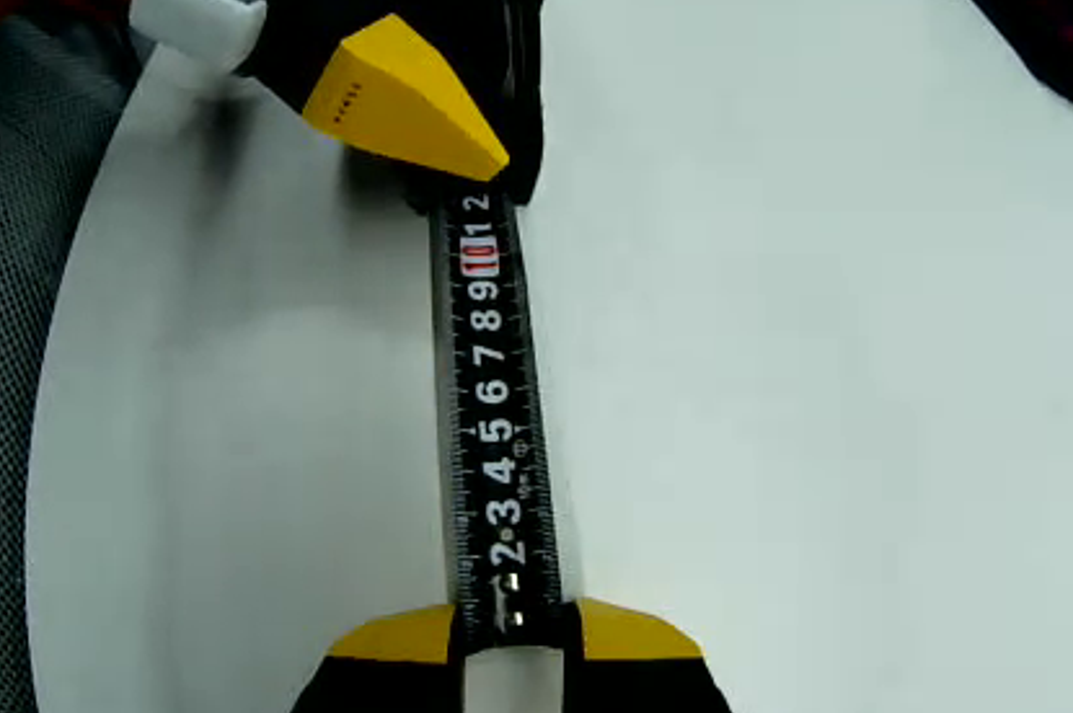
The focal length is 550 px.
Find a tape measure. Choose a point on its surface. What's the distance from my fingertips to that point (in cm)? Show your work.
Where the fingertips would meet: at (530, 579), depth ≈ 12.5 cm
Tape measure: at (505, 564), depth ≈ 10.8 cm
Forward = object depth − fingertip depth = 10.8 − 12.5 = -1.7 cm
Right of the fingertips ≈ -0.6 cm
Down from the fingertips ≈ -1.2 cm
Total distance = √(forward² + right² + down²) = √((-1.7)² + (-0.6)² + (-1.2)²) = 2.2 cm
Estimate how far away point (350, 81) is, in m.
0.115
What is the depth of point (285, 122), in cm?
19.9
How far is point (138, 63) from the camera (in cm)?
23.1
